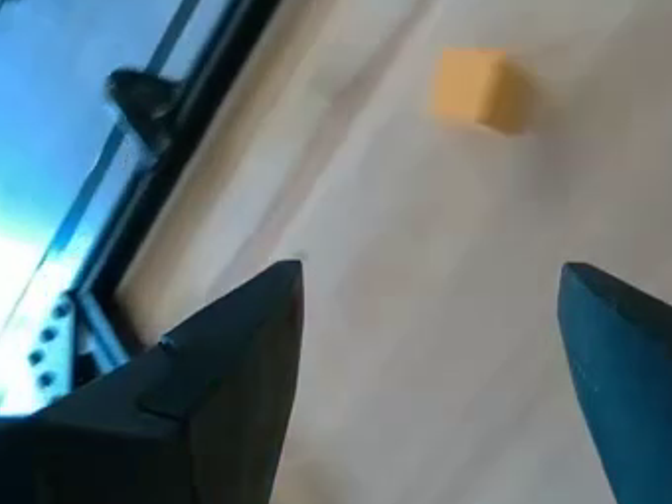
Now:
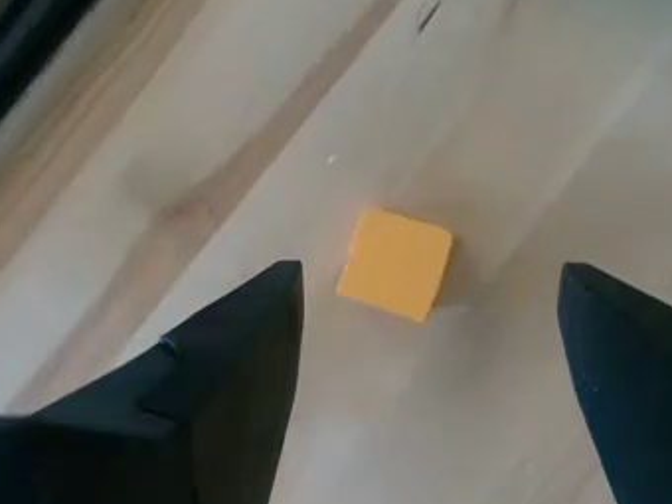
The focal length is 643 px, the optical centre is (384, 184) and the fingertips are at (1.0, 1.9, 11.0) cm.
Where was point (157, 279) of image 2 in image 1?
[333, 138]
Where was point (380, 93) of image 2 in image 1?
out of view
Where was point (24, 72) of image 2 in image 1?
[250, 36]
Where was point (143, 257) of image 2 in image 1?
[324, 126]
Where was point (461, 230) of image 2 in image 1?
[534, 69]
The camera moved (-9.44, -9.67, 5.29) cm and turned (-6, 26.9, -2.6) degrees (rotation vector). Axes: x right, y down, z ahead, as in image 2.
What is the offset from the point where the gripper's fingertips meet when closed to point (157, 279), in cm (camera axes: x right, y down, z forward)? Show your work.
Same point in image 1: (333, 138)
Lens distortion: small
Without the rotation = (333, 138) rotated by (6, -26.9, 2.6) degrees = (-8, 44)
Parallax in y = 44 - 279 = -235 px
Pixels from centre = 44 - 184 = -140 px
Depth = (focal length * move down - pixels from centre * move ahead) / parallax = (643 * (-9.67) - (-140) * 5.29) / (-235) = (-6217.81 - (-740.6)) / (-235) = -5477.21 / (-235) = 23.3 cm
Right of the camera = (x - centre x) * depth / focal length = (157 - 384) * 23.3 / 643 = -8.2 cm
Down from the camera = (y - centre y) * depth / focal length = (279 - 184) * 23.3 / 643 = 3.4 cm
Offset = (right, down, depth) - fingertips = (-8.2, 3.4, 23.3) - (1.0, 1.9, 11.0) = (-9.2, 1.5, 12.3) cm
If I closed now, would that point be between the fingertips? no
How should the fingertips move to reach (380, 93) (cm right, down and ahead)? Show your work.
Same point in image 1: out of view, so can't triangulate
Depth by eye ~ 23.4 cm
Right of the camera = (x - centre x) * depth / focal length = (380 - 384) * 23.4 / 643 = -0.1 cm
Down from the camera = (y - centre y) * depth / focal length = (93 - 184) * 23.4 / 643 = -3.3 cm
Offset = (right, down, depth) - fingertips = (-0.1, -3.3, 23.4) - (1.0, 1.9, 11.0) = (-1.1, -5.2, 12.4) cm
If I closed now, would that point be between the fingertips? no
